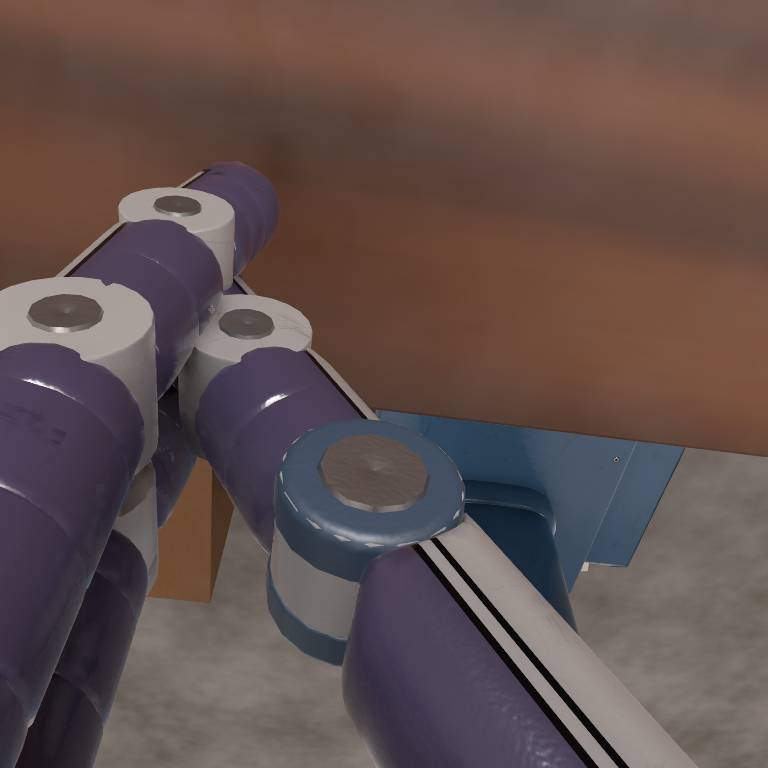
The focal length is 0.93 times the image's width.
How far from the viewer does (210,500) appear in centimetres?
95.5

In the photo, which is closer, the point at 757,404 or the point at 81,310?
the point at 81,310

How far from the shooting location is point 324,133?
161 mm

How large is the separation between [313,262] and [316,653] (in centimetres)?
11.7

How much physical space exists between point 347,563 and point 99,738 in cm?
3.1

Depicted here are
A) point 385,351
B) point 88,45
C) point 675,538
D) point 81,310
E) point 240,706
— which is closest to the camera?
point 81,310

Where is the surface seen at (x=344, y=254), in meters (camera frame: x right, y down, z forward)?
(-0.010, -0.032, 0.178)

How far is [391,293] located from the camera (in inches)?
7.23

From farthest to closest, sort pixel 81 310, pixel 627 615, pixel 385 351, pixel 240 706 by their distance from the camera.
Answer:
pixel 240 706 > pixel 627 615 > pixel 385 351 > pixel 81 310

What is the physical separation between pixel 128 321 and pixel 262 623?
152.7cm

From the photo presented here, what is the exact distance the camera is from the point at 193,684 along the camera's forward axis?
1625 millimetres

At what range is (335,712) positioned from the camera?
168.6 cm

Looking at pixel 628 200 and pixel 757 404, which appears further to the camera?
pixel 757 404

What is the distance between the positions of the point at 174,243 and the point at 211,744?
194.6 cm

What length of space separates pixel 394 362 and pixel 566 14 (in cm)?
9.2

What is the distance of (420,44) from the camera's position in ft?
0.493

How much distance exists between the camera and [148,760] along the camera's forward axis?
5.956ft

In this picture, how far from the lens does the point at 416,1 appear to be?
146 mm

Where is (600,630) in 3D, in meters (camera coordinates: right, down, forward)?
(0.453, 0.516, 1.505)

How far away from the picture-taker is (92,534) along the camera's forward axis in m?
0.061

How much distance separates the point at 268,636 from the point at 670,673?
88.7 centimetres

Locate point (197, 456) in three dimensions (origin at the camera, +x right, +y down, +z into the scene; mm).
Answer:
(-28, 11, 108)

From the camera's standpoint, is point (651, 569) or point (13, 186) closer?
point (13, 186)
